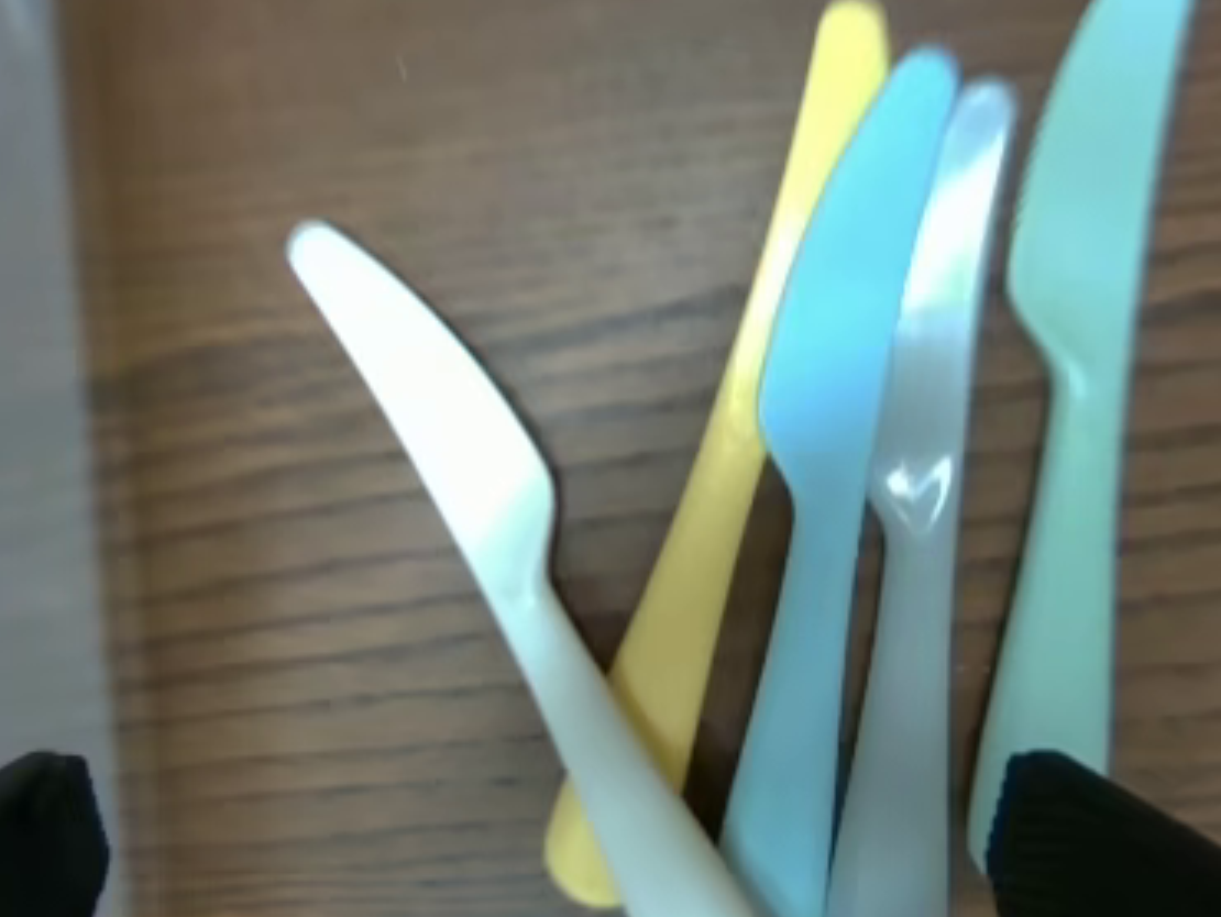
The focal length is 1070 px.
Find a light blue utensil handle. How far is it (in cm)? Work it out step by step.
Pixel: (780, 819)
Edges: (747, 732), (832, 742)
Span in the image = √((832 − 747)² + (742 − 732)²) = 86 px
Physical span ≈ 1.6 cm
Depth = focal length × physical span / span in the image = 1070 × 1.6 / 86 = 19.9 cm
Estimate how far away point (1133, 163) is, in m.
0.19
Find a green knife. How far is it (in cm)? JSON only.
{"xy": [1080, 242], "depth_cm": 19.0}
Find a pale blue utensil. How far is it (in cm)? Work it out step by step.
Pixel: (823, 377)
Edges: (752, 896), (882, 89)
Span in the image = √((882 − 752)² + (896 − 89)²) = 817 px
Physical span ≈ 15.1 cm
Depth = focal length × physical span / span in the image = 1070 × 15.1 / 817 = 19.8 cm
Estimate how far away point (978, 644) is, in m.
0.20
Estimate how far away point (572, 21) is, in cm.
20.5
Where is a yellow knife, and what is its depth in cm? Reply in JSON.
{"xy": [668, 644], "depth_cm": 20.2}
